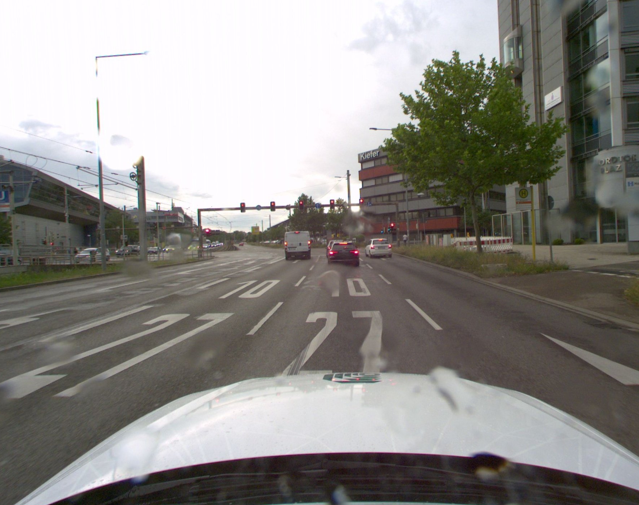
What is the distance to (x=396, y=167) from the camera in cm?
1688

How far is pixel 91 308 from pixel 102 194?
41.2 feet

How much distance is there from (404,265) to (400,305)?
1076 centimetres

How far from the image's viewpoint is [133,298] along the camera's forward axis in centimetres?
1011

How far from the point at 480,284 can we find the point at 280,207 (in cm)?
3054

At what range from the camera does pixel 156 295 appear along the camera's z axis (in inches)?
415

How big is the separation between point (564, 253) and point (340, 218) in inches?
1846

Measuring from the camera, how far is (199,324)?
22.0 ft

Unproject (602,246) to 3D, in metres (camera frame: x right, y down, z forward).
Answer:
(17.31, -0.33, 19.92)

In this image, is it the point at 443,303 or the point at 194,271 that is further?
the point at 194,271

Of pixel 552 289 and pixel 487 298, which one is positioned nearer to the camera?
pixel 487 298

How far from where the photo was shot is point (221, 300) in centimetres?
934

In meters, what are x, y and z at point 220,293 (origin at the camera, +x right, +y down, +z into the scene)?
(-2.87, 1.18, 10.61)

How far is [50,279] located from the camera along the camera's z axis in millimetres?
15098

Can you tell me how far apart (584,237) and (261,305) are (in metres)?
31.7

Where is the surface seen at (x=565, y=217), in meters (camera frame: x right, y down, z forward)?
(20.62, -2.84, 27.49)

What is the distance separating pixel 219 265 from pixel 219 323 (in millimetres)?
16775

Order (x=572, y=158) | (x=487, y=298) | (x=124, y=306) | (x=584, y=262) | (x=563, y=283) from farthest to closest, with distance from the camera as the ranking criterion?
(x=572, y=158) → (x=584, y=262) → (x=563, y=283) → (x=124, y=306) → (x=487, y=298)

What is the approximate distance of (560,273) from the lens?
1175 centimetres

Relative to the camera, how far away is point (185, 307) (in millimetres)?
8493

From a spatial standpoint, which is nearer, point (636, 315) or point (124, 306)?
point (636, 315)

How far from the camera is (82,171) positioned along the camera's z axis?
80.8 ft

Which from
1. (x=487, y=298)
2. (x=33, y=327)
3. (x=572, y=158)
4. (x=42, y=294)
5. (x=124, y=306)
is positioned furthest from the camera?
(x=572, y=158)
